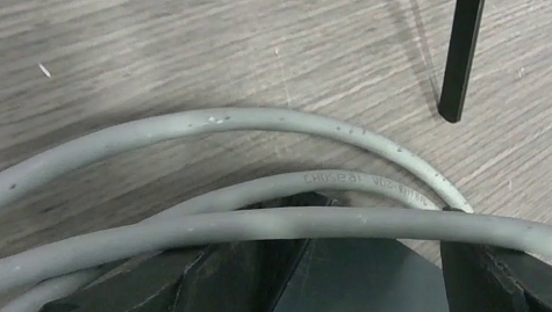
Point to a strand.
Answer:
[329,223]

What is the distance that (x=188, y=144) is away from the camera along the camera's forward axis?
14.4 centimetres

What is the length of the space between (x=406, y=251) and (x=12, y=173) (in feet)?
0.342

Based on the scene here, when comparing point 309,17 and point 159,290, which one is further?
point 309,17

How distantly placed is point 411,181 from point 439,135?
21 mm

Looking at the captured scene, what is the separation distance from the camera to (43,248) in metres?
0.125

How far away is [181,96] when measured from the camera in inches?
5.61

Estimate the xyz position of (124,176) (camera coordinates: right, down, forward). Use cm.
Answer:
(-3.8, 0.5, 13.8)

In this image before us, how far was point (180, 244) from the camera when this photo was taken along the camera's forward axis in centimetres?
11.6

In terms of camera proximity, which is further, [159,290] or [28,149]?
[28,149]

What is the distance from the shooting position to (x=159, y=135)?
0.139m

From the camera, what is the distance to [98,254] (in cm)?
12.3

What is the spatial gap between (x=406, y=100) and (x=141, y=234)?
0.332 ft

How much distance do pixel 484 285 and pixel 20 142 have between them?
109 millimetres

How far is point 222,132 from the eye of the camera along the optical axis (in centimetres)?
14.8

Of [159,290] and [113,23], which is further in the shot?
[113,23]

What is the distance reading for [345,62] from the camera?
0.163 metres

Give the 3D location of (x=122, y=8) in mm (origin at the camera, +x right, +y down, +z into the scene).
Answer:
(-38, -37, 134)
